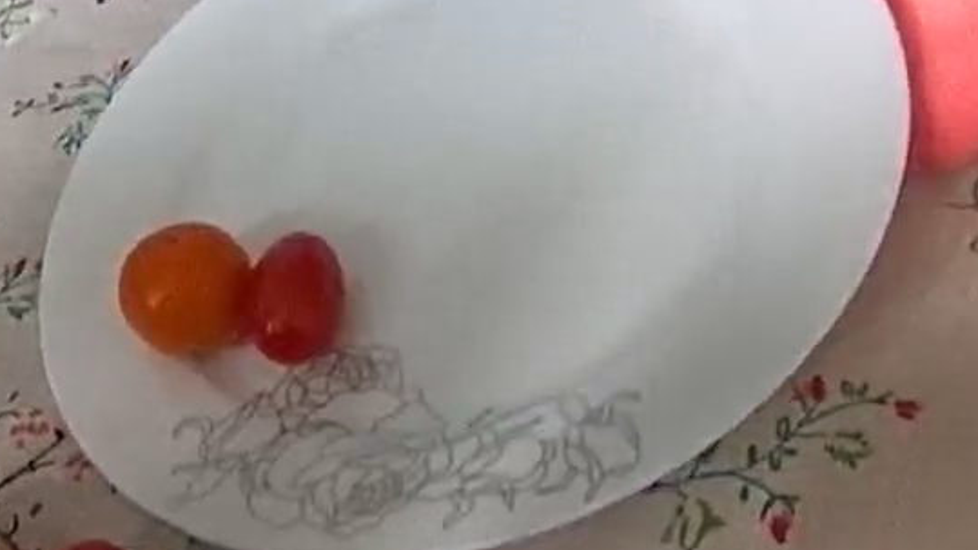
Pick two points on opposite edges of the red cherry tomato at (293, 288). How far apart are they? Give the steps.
True size: about 2.9 cm
Edge pixels: (293, 233), (293, 363)
Size in pixels = 363 - 233 = 130 px
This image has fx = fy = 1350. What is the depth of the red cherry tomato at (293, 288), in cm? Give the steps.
Depth = focal length * true size / size in pixels = 1350 * 2.9 / 130 = 30.1 cm
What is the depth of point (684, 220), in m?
0.27
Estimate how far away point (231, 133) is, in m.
0.35
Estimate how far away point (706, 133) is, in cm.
28.4
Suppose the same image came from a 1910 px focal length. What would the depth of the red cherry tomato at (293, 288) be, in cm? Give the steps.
Depth = focal length * true size / size in pixels = 1910 * 2.9 / 130 = 42.6 cm
